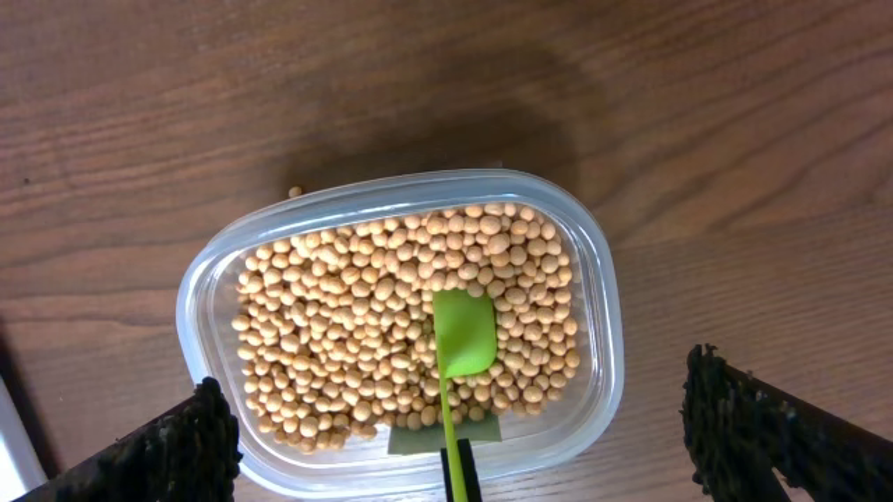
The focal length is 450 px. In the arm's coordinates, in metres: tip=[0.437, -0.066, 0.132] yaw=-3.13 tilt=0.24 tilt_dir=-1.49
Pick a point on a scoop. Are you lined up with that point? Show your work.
Scoop: at (463, 313)
Spot straight below the gripper: (447, 300)
Offset right in the picture: about 0.006 m
Offset up in the picture: about -0.005 m
Picture right, in the arm's axes = (cos(yaw), sin(yaw)) = (cos(-3.13), sin(-3.13)) = (-1.000, -0.012)
Picture up, in the arm's axes = (-sin(yaw), cos(yaw)) = (0.012, -1.000)
Move = offset right * picture right + offset up * picture up = 0.006 * (-1.000, -0.012) + (-0.005) * (0.012, -1.000) = (-0.006, 0.005) m
New position = tip + move = (0.437, -0.066) + (-0.006, 0.005) = (0.431, -0.061) m
Length of the move = sqrt((-0.006)^2 + 0.005^2) = 0.008 m
Lined up (within 0.02 m)? 0.008 < 0.02, so yes
